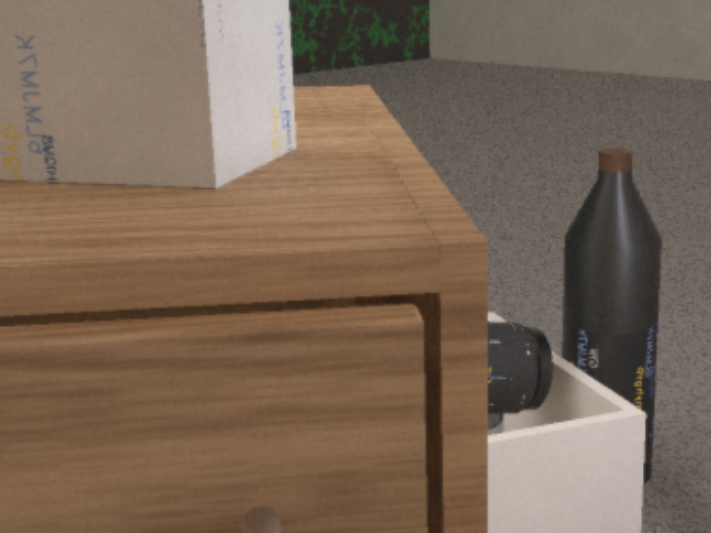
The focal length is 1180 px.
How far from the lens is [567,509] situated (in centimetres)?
94.2

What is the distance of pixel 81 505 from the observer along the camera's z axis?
256mm

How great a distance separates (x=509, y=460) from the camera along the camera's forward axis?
2.992 feet

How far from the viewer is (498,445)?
2.970 ft

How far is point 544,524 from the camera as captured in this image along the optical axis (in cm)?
93.8

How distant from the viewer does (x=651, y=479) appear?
1.093 meters

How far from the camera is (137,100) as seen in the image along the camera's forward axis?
32.3cm

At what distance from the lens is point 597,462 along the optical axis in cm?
94.0

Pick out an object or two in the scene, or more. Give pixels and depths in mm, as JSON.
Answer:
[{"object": "bottle", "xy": [614, 289], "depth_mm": 1020}]
